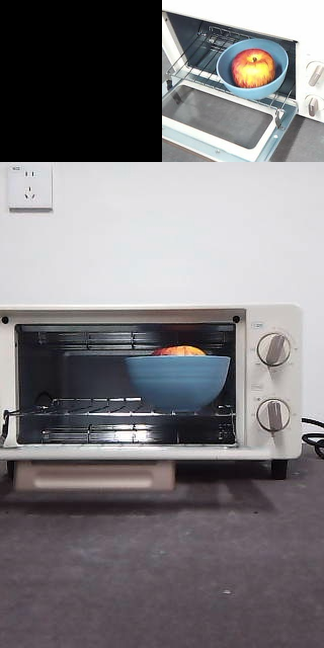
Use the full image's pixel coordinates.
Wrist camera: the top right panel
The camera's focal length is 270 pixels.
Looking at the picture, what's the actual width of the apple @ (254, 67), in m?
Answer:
Best guess: 0.072 m.
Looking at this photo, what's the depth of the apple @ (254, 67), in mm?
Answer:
That's 422 mm.
